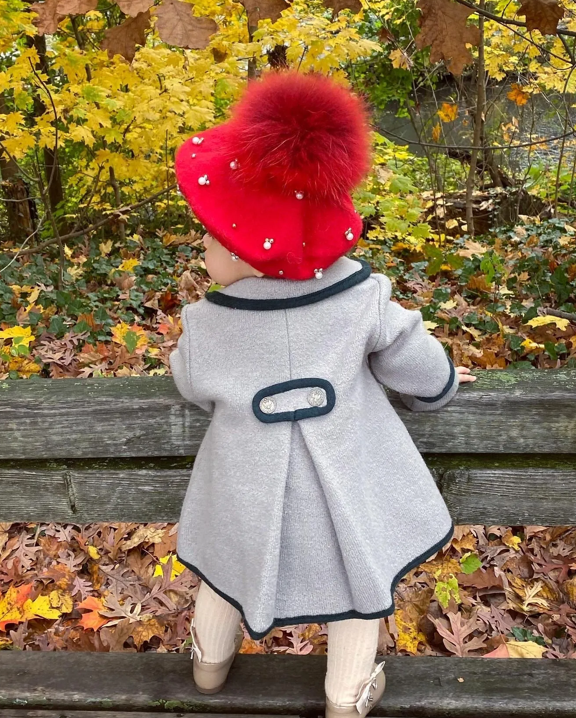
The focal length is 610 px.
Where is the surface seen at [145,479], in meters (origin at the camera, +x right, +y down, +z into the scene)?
(-0.40, 0.34, 1.72)

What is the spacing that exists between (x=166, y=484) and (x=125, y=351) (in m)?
2.17

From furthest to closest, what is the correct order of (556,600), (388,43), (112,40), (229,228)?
(388,43) → (556,600) → (112,40) → (229,228)

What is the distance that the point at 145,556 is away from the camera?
8.94 feet

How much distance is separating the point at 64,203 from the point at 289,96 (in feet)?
19.9

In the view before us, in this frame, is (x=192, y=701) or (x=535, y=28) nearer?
(x=192, y=701)

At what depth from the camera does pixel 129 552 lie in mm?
2740

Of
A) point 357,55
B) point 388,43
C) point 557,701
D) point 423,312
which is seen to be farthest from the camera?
point 388,43

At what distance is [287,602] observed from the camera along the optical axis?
1422 millimetres

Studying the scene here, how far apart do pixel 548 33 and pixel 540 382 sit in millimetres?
1239

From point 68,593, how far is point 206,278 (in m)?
3.30

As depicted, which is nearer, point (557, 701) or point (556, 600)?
point (557, 701)

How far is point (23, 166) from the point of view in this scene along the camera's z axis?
7.21 metres

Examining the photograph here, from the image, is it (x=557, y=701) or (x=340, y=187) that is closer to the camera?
(x=340, y=187)

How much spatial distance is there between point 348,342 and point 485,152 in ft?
23.5

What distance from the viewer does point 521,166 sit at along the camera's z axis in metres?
8.80

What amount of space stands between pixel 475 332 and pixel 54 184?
5.73 meters

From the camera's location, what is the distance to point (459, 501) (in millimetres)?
1691

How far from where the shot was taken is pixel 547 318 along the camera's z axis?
10.4ft

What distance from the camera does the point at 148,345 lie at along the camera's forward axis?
156 inches

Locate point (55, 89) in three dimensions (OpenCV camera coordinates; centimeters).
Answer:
(-186, -214, 493)

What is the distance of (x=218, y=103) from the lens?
21.2ft

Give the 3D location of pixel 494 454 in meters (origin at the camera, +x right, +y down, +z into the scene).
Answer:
(0.56, 0.26, 1.65)
